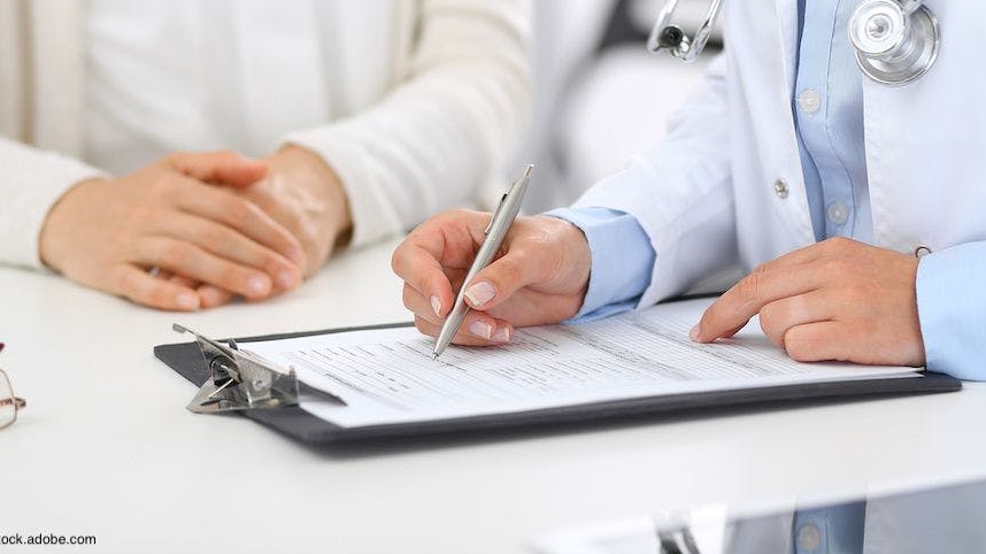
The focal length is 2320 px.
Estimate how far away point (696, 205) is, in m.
1.294
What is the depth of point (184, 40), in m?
1.716
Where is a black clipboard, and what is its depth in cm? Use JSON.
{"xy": [549, 417], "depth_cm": 99.7}
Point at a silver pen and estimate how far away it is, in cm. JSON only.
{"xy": [484, 254], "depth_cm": 112.7}
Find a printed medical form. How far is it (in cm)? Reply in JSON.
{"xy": [538, 366], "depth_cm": 109.3}
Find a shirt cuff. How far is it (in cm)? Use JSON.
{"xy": [964, 314], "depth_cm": 108.2}
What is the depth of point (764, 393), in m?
1.035
